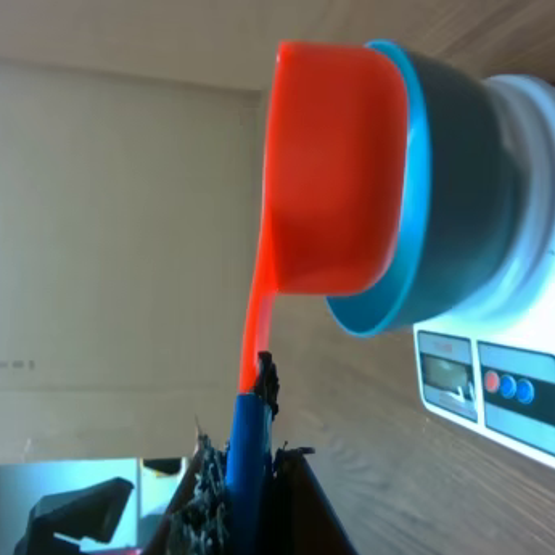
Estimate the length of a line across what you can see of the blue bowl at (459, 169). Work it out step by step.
Real span ≈ 12.8 cm
Edge pixels: (410, 324), (451, 68)
Apparent span = √((451 − 410)² + (324 − 68)²) = 259 px
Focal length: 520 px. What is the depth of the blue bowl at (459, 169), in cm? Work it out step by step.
Depth = focal length × real span ÷ apparent span = 520 × 12.8 ÷ 259 = 25.7 cm
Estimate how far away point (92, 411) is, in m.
1.07
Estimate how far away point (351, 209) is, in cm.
10.8
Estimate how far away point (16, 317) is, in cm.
100.9
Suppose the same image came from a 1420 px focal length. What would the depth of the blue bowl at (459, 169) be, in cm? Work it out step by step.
Depth = focal length × real span ÷ apparent span = 1420 × 12.8 ÷ 259 = 70.2 cm
